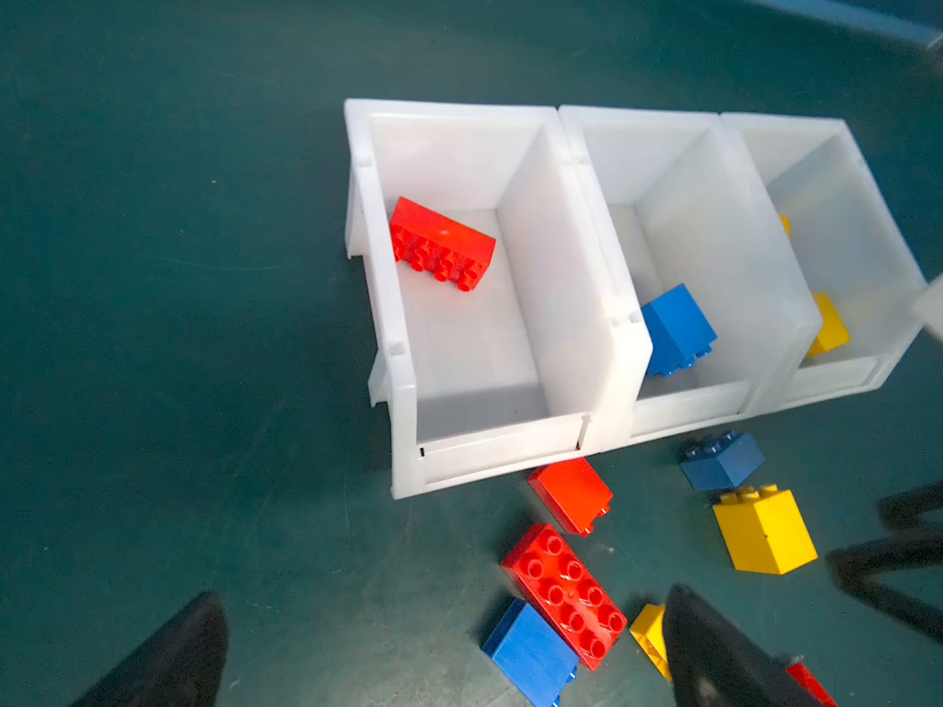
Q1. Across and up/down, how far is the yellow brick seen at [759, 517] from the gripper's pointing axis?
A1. 188 millimeters right, then 112 millimeters down

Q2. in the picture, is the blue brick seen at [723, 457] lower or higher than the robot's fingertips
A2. Higher

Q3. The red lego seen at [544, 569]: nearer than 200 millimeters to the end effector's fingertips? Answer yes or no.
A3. Yes

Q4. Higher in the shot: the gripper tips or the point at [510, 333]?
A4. The point at [510, 333]

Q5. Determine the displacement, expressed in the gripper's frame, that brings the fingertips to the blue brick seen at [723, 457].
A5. 172 millimeters right, then 87 millimeters down, then 145 millimeters forward

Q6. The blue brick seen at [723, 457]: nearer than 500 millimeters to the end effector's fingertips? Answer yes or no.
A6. Yes

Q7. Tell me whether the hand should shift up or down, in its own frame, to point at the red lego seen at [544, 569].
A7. Down

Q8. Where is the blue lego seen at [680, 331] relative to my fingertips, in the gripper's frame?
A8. 144 millimeters right, then 23 millimeters down, then 174 millimeters forward

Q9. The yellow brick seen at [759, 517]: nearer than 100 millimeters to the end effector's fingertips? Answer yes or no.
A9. No

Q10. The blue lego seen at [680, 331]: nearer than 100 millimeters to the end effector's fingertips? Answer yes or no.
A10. No

